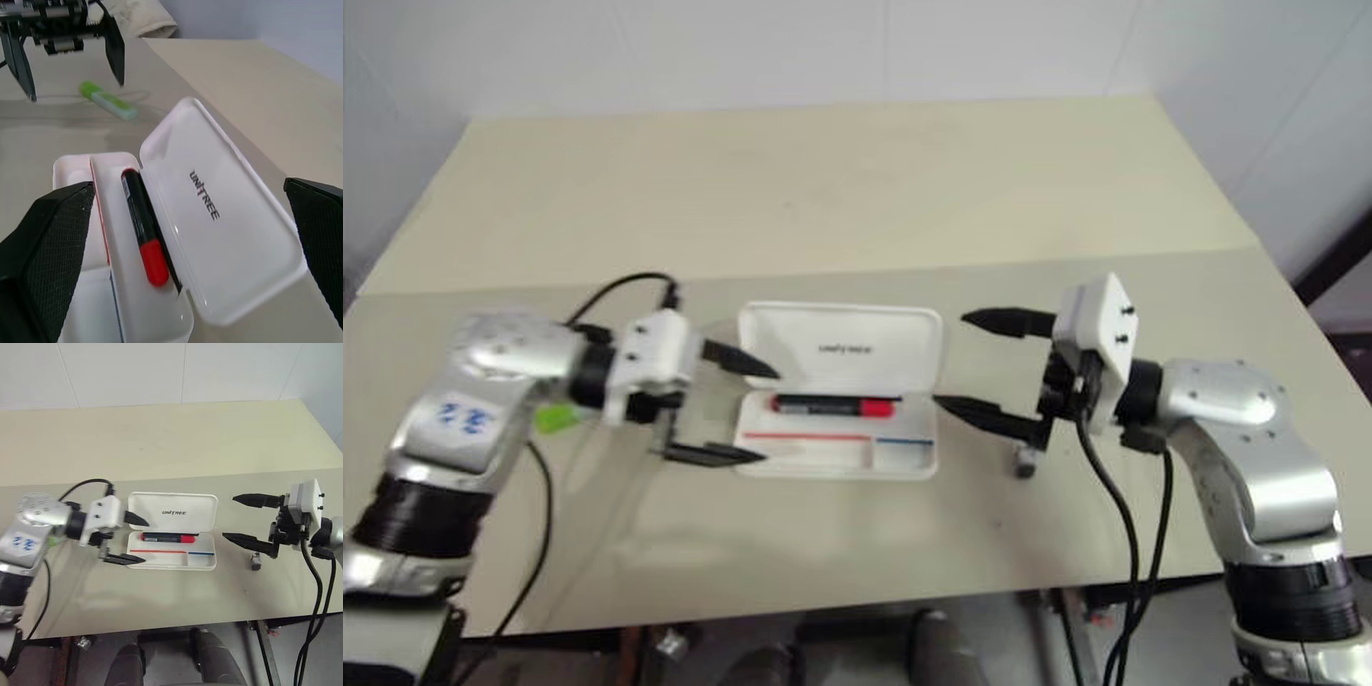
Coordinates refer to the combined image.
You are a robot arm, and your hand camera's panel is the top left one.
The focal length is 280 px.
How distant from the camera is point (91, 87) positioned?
1.397 feet

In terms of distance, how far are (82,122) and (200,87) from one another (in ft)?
0.791

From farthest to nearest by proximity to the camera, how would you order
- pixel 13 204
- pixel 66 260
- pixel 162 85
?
pixel 162 85 > pixel 13 204 > pixel 66 260

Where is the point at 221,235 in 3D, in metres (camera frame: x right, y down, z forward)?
(0.036, 0.046, 0.201)

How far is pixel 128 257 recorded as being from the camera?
0.233m

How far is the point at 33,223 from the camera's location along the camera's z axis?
6.7 cm

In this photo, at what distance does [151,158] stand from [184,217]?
83mm

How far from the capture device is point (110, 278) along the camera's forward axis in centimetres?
21.5

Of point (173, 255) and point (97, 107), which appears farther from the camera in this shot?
point (97, 107)

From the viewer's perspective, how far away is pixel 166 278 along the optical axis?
0.213 m

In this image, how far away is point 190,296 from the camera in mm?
212

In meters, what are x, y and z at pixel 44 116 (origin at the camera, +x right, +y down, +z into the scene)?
(-0.167, -0.072, 0.367)

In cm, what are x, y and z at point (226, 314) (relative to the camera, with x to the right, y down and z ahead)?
(3.4, 9.0, 17.5)

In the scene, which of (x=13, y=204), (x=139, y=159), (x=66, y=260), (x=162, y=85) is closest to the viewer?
(x=66, y=260)

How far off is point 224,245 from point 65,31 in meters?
0.236

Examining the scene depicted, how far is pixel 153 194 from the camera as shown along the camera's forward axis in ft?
0.873

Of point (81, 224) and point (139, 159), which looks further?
point (139, 159)

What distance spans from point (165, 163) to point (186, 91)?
0.260 meters

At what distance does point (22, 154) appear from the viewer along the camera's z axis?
0.308 m

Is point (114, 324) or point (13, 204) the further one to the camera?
point (13, 204)

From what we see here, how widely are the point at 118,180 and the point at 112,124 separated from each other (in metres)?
0.114

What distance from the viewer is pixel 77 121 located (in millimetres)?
372

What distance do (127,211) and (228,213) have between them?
0.349 ft
